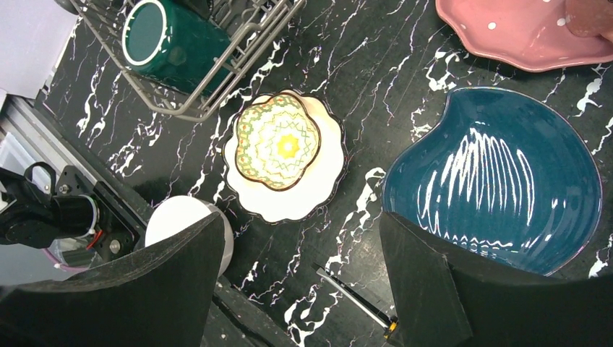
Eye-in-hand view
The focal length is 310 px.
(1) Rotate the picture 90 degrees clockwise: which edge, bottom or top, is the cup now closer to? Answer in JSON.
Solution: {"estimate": "top"}
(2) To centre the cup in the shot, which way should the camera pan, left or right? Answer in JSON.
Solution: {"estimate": "left"}
